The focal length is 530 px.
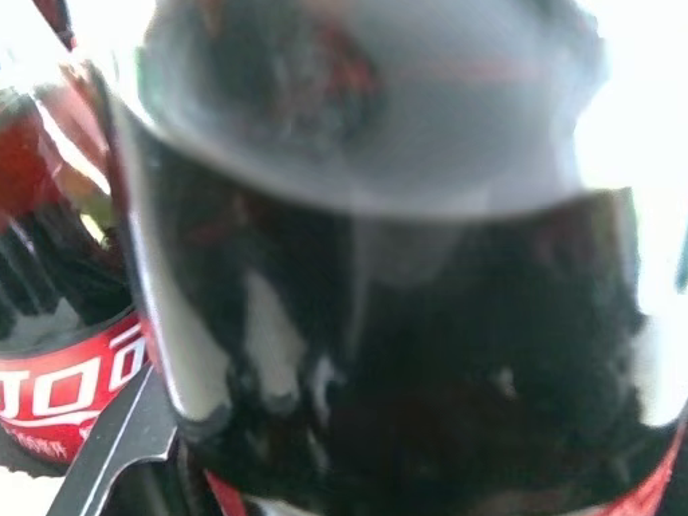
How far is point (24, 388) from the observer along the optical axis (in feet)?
0.353

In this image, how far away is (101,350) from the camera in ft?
0.342

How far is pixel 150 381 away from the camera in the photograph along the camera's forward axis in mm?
71

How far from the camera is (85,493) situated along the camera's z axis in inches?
2.19

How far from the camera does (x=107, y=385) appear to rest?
0.110 metres

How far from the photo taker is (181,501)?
0.061 m

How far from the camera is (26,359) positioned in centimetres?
10.2

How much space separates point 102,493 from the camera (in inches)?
2.18

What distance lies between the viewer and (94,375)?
4.22 inches
